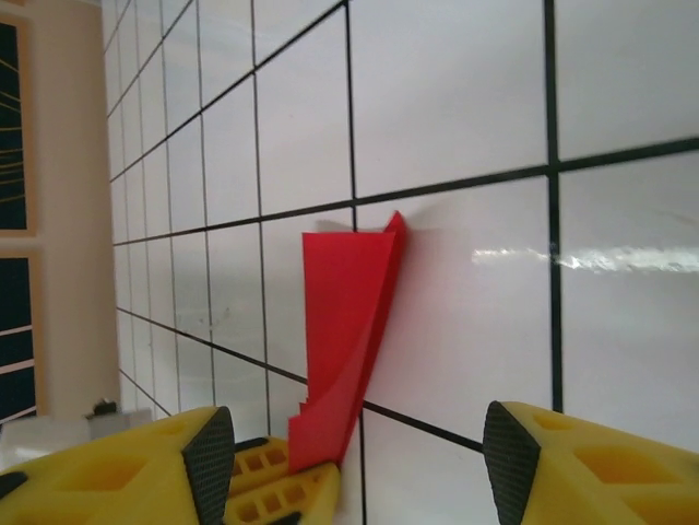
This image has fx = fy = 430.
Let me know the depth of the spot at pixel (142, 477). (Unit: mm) 63 millimeters
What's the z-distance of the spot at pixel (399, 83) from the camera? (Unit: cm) 18.6 centimeters
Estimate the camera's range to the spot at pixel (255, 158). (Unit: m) 0.293 meters
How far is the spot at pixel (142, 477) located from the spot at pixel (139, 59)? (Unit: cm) 57.7 centimeters
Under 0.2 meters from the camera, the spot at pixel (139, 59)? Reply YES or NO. NO
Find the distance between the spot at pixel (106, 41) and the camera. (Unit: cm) 65.6 centimeters
